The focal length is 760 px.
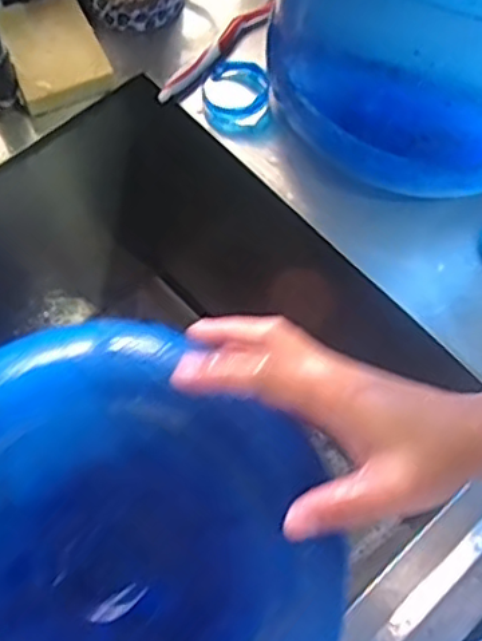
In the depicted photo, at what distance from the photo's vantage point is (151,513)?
1.263 feet

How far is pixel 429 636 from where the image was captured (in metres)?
0.486

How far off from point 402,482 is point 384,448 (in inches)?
0.68

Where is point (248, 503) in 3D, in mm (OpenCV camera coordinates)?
(4, 94, 389)

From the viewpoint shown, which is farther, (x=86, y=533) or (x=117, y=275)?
(x=117, y=275)

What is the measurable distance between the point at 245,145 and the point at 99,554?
0.376 metres

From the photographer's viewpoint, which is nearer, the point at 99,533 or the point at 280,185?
the point at 99,533

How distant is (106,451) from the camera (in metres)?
0.385

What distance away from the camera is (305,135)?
0.604 meters

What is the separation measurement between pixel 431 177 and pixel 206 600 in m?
0.354

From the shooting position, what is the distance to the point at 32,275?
0.965 meters

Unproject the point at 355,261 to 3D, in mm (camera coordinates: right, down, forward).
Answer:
(88, -45, 593)

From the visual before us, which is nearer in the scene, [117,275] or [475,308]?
[475,308]

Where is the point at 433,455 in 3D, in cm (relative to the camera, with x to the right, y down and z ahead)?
(9.1, 6.5, 36.7)

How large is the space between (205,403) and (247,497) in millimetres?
52

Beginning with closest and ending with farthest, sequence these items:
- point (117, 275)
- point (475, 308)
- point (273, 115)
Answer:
point (475, 308)
point (273, 115)
point (117, 275)

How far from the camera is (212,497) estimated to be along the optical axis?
387mm

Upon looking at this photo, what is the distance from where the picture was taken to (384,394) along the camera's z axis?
0.384m

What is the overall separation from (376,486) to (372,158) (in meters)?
0.297

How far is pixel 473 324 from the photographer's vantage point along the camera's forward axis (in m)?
0.580

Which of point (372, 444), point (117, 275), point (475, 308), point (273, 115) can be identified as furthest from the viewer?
point (117, 275)

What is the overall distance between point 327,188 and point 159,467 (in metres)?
0.313

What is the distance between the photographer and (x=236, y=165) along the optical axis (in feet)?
2.074
